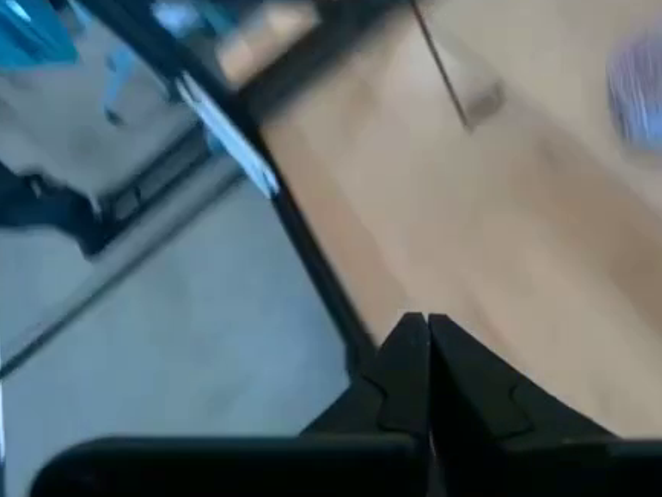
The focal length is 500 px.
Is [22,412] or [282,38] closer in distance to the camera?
[282,38]

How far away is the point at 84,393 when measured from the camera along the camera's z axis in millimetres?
1888

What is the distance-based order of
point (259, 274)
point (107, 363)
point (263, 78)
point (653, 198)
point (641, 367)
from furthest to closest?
1. point (107, 363)
2. point (259, 274)
3. point (263, 78)
4. point (641, 367)
5. point (653, 198)

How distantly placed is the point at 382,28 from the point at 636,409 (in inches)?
19.63

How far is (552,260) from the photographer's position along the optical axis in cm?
39.9

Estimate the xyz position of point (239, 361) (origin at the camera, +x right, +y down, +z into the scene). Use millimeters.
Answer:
(-285, 357, 1602)

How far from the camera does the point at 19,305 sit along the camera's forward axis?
2309mm

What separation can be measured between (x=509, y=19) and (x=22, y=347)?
238.3cm

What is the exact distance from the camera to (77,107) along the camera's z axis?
2.718 m

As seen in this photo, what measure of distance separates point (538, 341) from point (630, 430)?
0.088 metres

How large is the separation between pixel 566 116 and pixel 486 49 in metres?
0.082

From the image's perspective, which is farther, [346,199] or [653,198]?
[346,199]

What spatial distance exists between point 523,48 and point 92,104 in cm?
275.9

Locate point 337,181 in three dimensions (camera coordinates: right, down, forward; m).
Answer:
(0.008, -0.074, 0.551)

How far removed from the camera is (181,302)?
5.998ft

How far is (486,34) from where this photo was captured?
33.7 centimetres

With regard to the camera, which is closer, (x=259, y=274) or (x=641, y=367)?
(x=641, y=367)

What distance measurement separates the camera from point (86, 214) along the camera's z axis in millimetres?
670

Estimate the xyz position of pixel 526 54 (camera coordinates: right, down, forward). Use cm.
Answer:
(12.9, -12.8, 31.4)

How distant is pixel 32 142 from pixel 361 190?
9.264 feet

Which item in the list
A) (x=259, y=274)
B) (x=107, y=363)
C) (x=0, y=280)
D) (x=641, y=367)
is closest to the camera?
(x=641, y=367)

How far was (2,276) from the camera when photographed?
97.15 inches

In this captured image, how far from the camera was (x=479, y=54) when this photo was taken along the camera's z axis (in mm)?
333
